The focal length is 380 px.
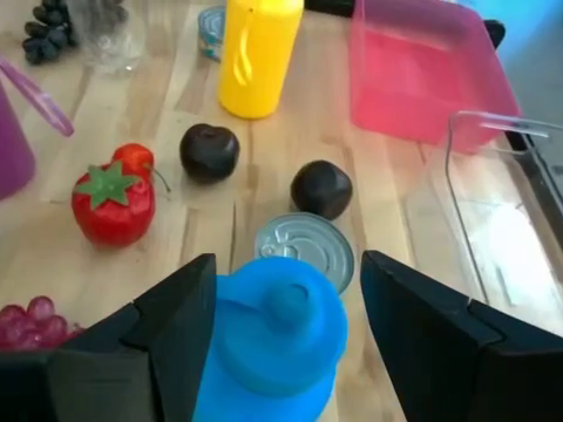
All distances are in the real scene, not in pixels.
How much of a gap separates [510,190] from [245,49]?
0.352 m

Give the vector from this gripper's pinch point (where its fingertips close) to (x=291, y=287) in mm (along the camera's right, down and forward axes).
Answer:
(-2, 6, 10)

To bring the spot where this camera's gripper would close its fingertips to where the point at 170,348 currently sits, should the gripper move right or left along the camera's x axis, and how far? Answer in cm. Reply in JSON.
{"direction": "left", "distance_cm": 2.5}

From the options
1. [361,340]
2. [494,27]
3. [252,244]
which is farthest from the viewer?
[494,27]

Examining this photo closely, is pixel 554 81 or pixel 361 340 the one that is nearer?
pixel 361 340

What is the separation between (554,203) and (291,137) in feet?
1.022

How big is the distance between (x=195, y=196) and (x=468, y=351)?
0.326m

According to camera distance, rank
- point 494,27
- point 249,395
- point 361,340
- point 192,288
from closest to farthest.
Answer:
1. point 192,288
2. point 249,395
3. point 361,340
4. point 494,27

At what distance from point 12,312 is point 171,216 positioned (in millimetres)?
145

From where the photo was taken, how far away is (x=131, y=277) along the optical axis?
30.8 cm

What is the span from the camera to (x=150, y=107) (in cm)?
42.1

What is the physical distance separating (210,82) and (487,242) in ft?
1.194

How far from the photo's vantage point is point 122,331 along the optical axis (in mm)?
63

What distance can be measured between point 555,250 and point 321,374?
1.374 feet

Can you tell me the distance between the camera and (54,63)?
0.428 metres

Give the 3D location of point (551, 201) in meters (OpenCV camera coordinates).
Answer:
(0.311, -0.012, 0.454)

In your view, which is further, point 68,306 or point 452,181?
point 452,181

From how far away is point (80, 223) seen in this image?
0.929 feet

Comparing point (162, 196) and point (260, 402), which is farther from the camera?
point (162, 196)

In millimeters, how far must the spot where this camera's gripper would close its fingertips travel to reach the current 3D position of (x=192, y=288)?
37

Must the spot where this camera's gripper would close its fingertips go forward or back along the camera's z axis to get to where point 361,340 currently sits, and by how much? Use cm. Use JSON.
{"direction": "forward", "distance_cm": 21.3}

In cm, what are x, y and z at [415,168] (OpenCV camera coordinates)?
(15.7, -5.0, 45.7)

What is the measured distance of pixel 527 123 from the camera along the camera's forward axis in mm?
372

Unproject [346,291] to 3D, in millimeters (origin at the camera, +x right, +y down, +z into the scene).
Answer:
(57, 72, 345)

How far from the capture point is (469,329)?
6.5 centimetres

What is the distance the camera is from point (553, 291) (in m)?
0.396

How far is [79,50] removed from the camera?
17.34 inches
